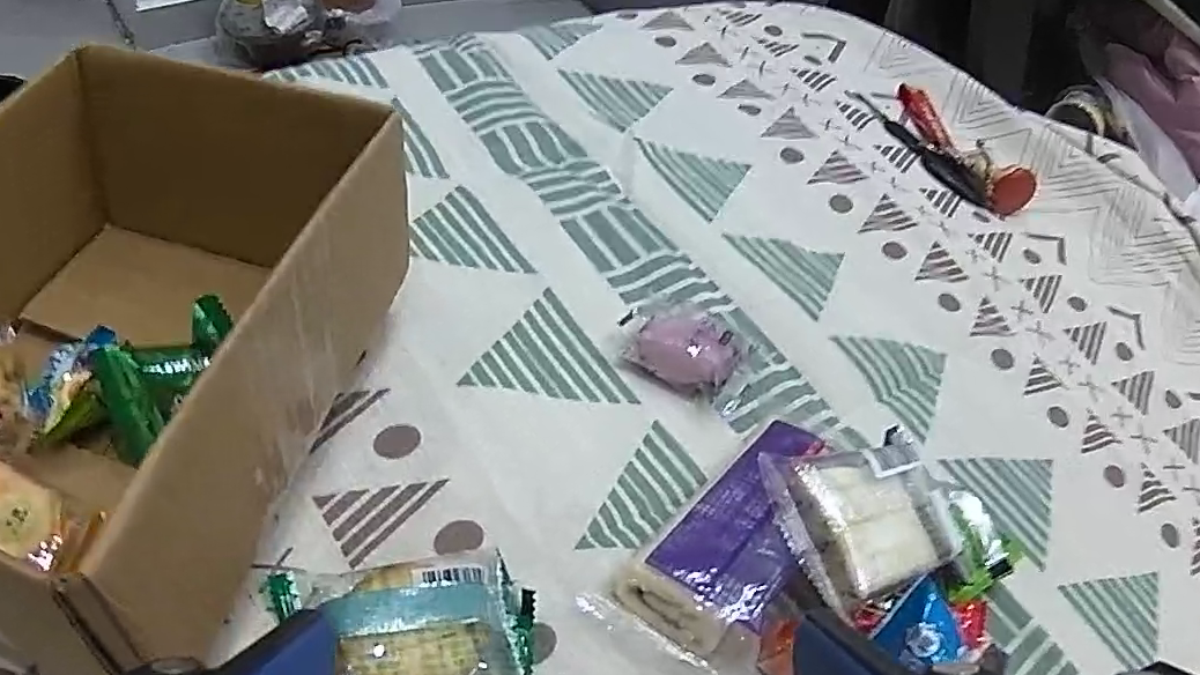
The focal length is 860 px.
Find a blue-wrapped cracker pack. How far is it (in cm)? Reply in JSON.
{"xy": [423, 636], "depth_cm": 25.8}
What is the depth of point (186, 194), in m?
0.338
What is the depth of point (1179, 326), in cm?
53.8
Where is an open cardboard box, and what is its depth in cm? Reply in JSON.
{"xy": [302, 295], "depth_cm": 24.7}
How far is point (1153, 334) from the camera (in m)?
0.526
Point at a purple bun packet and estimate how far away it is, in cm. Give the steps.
Position in the image: (686, 353)
Edges: (639, 323), (732, 375)
Span in pixels = sqrt((732 - 639)^2 + (375 - 323)^2) = 107 px
True span ≈ 4.6 cm
Depth = focal length * true span / span in pixels = 860 * 4.6 / 107 = 37.0 cm
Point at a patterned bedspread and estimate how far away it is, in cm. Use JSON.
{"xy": [1100, 341], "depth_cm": 49.4}
